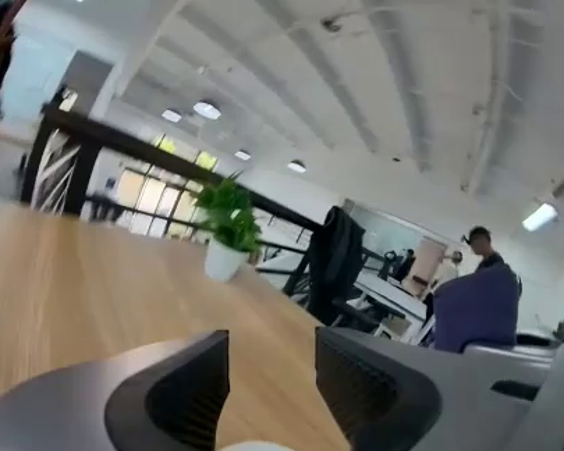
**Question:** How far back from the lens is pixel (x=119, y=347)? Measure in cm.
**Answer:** roughly 19.4 cm

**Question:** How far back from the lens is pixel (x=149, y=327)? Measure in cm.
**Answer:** roughly 25.5 cm

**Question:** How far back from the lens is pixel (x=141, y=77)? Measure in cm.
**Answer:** roughly 398.4 cm

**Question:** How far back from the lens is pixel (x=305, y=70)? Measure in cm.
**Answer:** roughly 334.1 cm

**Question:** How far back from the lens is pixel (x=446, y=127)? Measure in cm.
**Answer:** roughly 289.1 cm

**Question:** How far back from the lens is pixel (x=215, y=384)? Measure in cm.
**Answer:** roughly 7.7 cm

